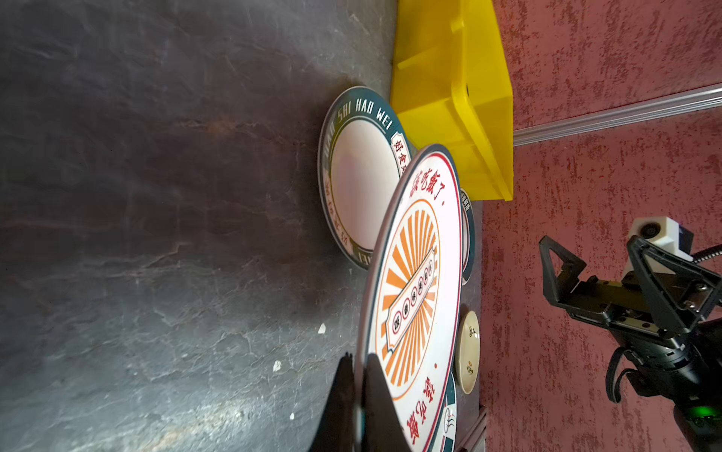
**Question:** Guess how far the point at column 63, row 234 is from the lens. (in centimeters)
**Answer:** About 11.1 centimeters from the camera.

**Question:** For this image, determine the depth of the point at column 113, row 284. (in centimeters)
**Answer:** Approximately 12.2 centimeters.

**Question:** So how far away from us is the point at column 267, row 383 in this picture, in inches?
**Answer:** It's 7.2 inches away.

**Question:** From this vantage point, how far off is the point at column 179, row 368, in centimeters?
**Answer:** About 14.1 centimeters from the camera.

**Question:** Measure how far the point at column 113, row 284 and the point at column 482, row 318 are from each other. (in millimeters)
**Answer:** Straight line: 830 millimeters.

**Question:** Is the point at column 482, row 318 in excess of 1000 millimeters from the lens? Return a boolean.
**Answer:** false

